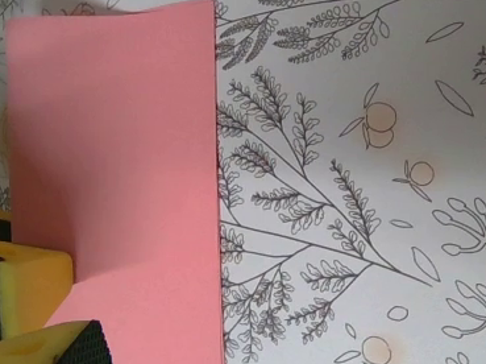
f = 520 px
> Tell me whether the pink paper at pixel column 112, row 94 sits left of the fingers.
Yes
> How far ahead, along the approach direction, is the pink paper at pixel column 112, row 94 from the gripper fingers?
4.7 inches
